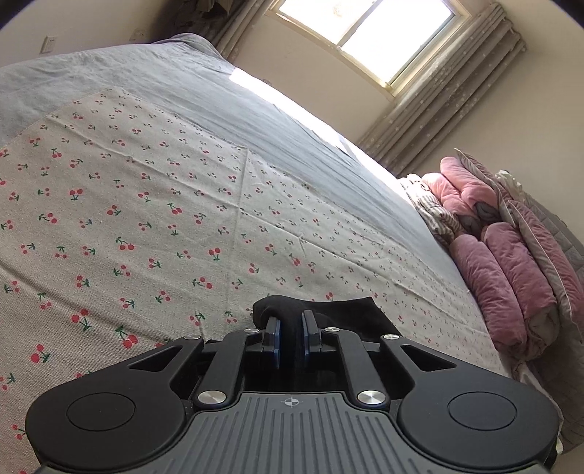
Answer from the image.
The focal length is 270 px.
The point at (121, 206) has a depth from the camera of 22 cm.
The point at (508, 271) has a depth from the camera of 82 cm.
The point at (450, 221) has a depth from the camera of 109 cm.
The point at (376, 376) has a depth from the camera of 7 cm.
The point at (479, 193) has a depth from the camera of 107 cm.
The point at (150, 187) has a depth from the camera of 26 cm.
